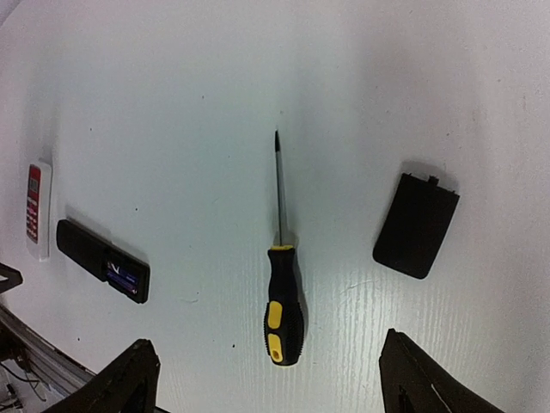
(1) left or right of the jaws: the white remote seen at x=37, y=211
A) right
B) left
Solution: B)
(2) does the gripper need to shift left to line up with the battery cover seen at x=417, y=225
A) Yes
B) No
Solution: B)
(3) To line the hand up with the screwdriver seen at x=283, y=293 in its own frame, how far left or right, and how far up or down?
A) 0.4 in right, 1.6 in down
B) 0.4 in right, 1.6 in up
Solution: A)
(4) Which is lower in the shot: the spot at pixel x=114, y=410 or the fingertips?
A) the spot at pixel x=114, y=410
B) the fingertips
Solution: A)
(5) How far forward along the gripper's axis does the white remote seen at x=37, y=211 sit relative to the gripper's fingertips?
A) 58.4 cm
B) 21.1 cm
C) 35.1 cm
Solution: B)
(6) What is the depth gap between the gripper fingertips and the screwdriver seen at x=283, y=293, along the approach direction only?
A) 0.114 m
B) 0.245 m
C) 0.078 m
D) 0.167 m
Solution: C)
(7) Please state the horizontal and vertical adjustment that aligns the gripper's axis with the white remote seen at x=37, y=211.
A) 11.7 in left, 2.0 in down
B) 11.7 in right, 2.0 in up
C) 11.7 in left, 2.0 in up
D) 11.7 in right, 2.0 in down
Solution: A)
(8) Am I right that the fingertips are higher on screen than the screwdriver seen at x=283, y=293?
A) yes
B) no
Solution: B)
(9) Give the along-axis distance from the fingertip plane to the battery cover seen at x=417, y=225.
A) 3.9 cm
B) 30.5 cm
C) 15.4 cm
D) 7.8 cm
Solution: D)
